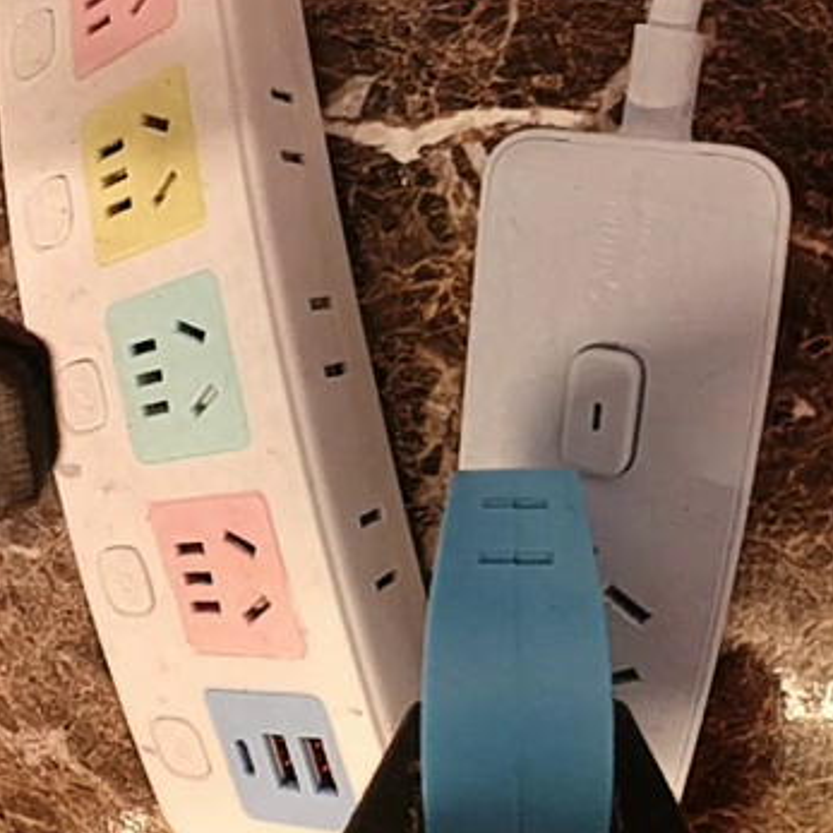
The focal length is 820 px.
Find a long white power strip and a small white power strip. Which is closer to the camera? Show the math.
Long white power strip: pixel (229, 483), depth ≈ 14.8 cm
Small white power strip: pixel (627, 250), depth ≈ 10.8 cm
Compare the depths: 10.8 < 14.8
Closer: small white power strip
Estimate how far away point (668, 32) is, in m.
0.11
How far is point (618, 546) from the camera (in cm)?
11.3
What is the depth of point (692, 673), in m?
0.11
